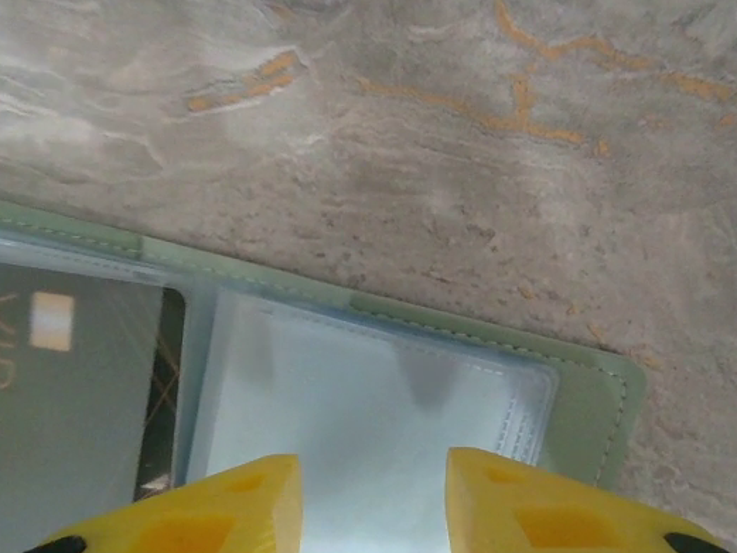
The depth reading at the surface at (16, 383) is 12 centimetres.
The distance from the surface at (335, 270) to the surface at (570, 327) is 5 centimetres.
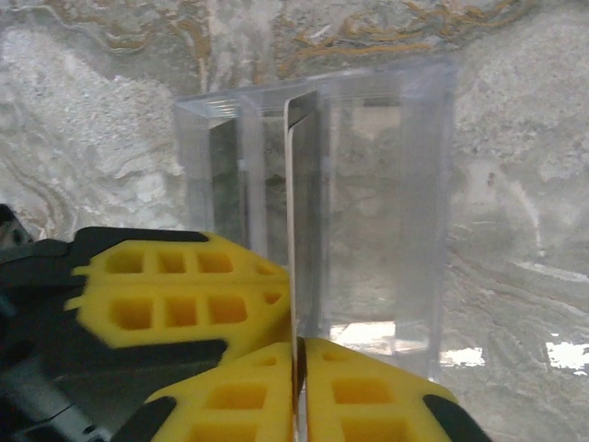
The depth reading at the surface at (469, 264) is 15 centimetres.
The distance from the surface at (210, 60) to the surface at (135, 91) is 5 centimetres.
